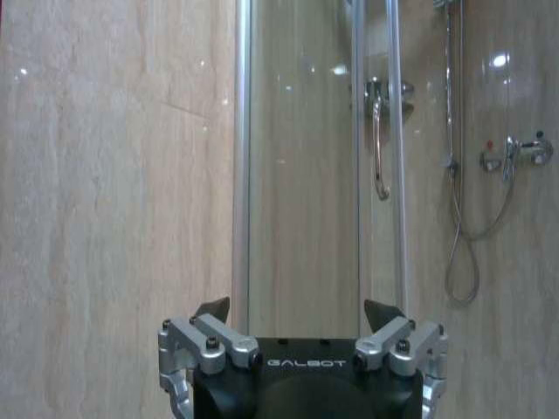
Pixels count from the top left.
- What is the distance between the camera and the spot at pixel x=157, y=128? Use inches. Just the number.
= 27.2
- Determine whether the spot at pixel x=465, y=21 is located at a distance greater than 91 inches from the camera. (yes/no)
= No
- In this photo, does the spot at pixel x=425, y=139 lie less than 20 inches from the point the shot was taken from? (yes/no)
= No
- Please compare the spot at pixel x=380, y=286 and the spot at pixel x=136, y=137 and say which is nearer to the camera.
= spot at pixel x=380, y=286
